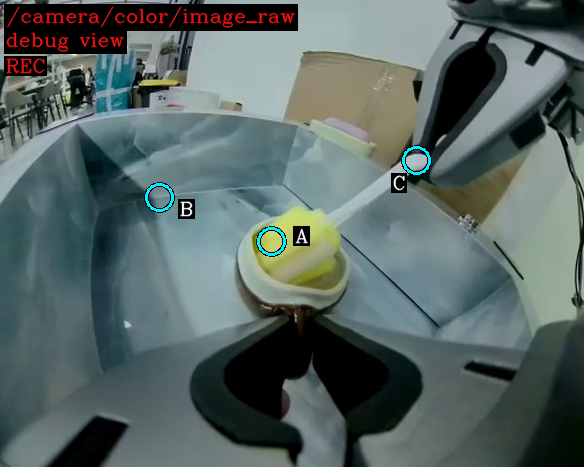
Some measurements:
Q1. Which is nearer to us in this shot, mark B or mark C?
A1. Mark C

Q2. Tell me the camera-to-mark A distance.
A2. 119mm

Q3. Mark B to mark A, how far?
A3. 222mm

